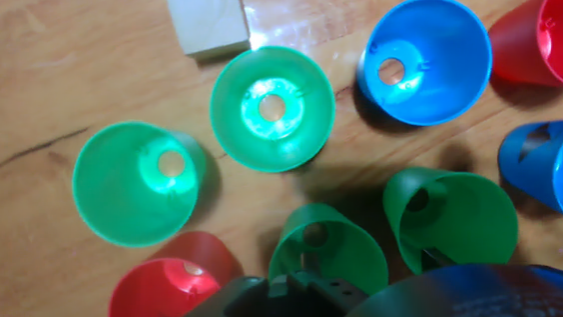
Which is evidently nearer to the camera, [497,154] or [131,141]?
[131,141]

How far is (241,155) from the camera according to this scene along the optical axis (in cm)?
29.4

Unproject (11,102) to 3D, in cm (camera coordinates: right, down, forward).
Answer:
(-21.5, -4.5, 36.8)

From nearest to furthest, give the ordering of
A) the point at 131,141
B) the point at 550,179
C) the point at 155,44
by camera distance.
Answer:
the point at 550,179
the point at 131,141
the point at 155,44

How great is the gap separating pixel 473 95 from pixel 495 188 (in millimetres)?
59

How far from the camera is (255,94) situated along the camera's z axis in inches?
14.30

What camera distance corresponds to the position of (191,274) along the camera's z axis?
38.3 centimetres

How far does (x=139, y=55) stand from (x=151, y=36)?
0.018 meters

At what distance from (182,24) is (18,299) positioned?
0.273m

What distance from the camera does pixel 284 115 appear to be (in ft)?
1.198

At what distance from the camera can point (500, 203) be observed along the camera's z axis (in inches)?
11.41

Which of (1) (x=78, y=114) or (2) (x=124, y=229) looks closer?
(2) (x=124, y=229)

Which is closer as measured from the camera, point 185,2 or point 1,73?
point 185,2

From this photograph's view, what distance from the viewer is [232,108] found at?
0.338m

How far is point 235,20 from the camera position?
308mm

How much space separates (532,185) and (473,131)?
70mm

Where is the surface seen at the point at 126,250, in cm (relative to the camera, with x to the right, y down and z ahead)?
(-13.0, 7.7, 38.4)

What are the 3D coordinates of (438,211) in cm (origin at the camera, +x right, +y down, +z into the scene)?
(13.0, 4.4, 37.0)

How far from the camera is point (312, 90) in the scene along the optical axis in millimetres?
324

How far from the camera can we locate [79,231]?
381mm

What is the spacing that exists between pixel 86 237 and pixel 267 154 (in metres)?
0.172

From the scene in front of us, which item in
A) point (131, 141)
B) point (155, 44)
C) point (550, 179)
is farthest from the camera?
point (155, 44)
